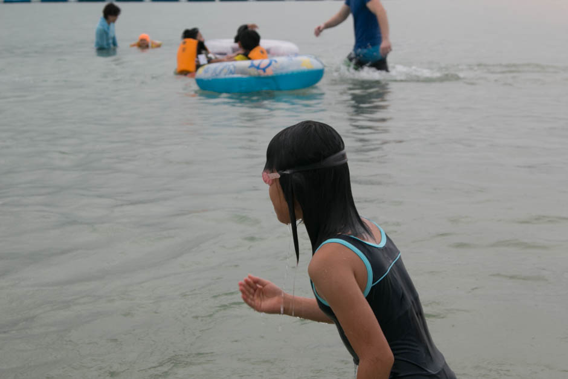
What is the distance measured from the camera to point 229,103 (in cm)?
1047

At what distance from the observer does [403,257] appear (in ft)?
13.4

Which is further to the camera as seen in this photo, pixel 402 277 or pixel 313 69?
pixel 313 69

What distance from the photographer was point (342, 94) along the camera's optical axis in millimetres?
10930

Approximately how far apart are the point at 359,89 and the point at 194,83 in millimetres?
3540

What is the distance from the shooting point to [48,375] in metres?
2.91

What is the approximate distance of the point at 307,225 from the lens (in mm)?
2014

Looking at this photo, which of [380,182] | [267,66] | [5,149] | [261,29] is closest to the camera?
[380,182]

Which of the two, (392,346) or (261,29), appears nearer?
(392,346)

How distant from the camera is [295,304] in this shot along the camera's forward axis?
2.27 meters

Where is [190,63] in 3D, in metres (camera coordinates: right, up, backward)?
(-1.99, 2.67, -13.64)

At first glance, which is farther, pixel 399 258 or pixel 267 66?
pixel 267 66

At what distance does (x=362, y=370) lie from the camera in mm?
1820

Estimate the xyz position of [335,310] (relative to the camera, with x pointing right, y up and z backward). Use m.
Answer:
(0.15, -0.35, -1.83)

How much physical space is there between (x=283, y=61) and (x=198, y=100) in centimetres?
174

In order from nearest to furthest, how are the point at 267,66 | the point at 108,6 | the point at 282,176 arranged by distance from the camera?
the point at 282,176, the point at 267,66, the point at 108,6

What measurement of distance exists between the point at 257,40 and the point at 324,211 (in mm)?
10830

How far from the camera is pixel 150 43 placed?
2064 centimetres

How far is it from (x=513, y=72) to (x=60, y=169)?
10195mm

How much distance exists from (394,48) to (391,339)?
19446 mm

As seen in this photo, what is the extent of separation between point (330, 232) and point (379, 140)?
5536 millimetres

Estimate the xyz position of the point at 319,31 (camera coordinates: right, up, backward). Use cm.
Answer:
(61, 272, -1106)

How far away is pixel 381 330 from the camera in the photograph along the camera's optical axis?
1896mm
